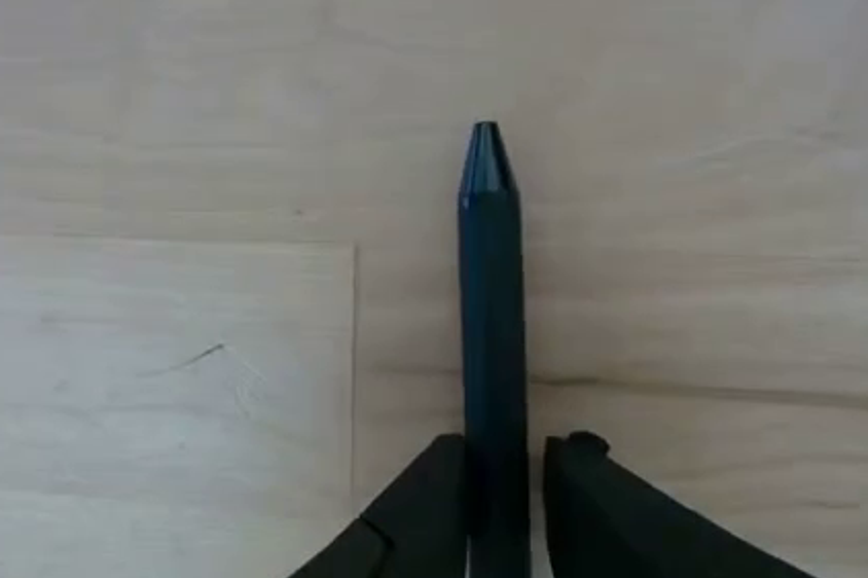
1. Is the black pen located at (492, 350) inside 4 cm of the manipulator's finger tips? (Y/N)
Y
